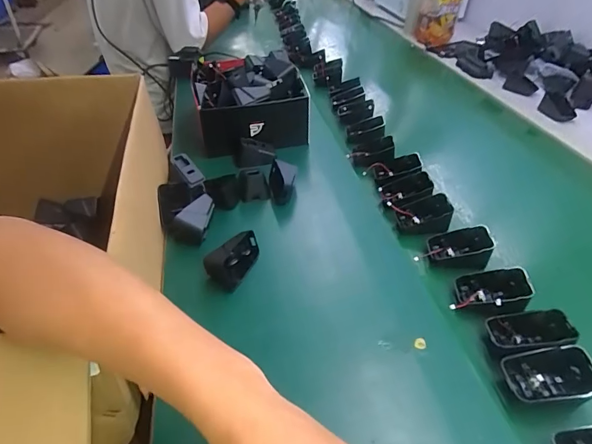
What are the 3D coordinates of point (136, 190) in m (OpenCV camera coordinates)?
(-0.223, -0.044, 0.546)

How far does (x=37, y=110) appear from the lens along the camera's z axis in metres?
0.648

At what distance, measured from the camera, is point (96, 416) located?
363 millimetres

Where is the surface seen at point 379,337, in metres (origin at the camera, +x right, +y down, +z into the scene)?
(0.083, 0.116, 0.418)

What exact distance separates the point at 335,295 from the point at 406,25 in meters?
1.179

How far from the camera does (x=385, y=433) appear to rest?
348 millimetres

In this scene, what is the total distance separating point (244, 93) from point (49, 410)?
52.8 cm

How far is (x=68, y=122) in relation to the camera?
668 mm

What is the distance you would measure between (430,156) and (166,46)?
833mm

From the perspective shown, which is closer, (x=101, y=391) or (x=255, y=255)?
(x=101, y=391)

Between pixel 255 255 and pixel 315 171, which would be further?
pixel 315 171

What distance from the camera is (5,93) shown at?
625mm

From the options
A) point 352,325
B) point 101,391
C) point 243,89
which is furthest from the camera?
point 243,89

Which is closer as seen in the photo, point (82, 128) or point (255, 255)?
point (255, 255)

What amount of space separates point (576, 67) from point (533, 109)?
0.189 metres

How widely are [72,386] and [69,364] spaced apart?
0.053 ft

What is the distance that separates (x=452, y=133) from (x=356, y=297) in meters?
0.904

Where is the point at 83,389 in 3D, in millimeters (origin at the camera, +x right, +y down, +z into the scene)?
(-154, 120, 281)

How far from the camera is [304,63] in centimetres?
106.3

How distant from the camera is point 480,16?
141.1 cm

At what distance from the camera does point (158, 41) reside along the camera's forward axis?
112.7cm

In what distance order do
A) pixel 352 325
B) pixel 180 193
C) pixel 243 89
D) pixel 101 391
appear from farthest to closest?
pixel 243 89
pixel 180 193
pixel 352 325
pixel 101 391

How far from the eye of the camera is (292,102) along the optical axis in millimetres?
673
